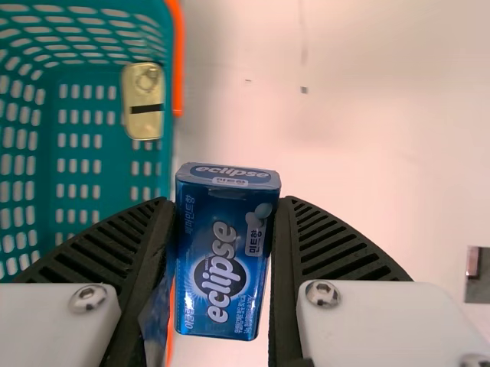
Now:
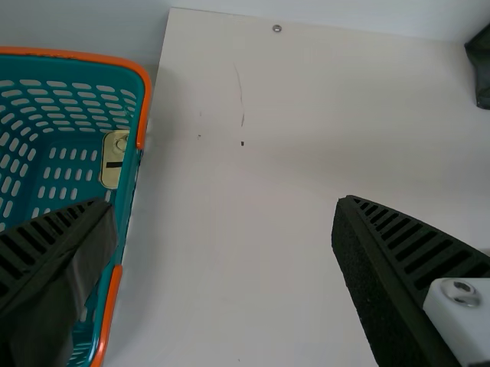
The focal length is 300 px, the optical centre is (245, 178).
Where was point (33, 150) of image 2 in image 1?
[40, 91]
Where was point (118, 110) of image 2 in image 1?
[134, 39]
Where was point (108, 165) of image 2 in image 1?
[132, 111]
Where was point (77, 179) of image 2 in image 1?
[98, 123]
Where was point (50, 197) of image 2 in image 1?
[73, 146]
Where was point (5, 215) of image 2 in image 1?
[30, 173]
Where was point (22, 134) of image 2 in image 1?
[21, 73]
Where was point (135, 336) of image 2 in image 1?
hidden
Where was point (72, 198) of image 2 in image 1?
[97, 146]
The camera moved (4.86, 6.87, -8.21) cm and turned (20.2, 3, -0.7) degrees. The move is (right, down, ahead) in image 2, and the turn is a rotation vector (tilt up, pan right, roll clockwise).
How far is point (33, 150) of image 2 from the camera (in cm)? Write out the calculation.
Match in image 1: (40, 91)
Lens distortion: small
Without the rotation = (40, 91) rotated by (-20.2, -3, 0.7) degrees = (25, 195)
Parallax in y = 195 - 150 = 45 px
Pixels from centre = 195 - 178 = 17 px
Depth = (focal length × move down - pixels from centre × move ahead) / parallax = (300 × 6.87 - 17 × (-8.21)) / 45 = (2061 - (-139.57)) / 45 = 2200.57 / 45 = 48.9 cm
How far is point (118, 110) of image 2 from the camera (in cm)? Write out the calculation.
Match in image 1: (134, 39)
Lens distortion: small
Without the rotation = (134, 39) rotated by (-20.2, -3, 0.7) degrees = (128, 151)
Parallax in y = 151 - 110 = 41 px
Pixels from centre = 151 - 178 = -27 px
Depth = (focal length × move down - pixels from centre × move ahead) / parallax = (300 × 6.87 - (-27) × (-8.21)) / 41 = (2061 - 221.67) / 41 = 1839.33 / 41 = 44.9 cm
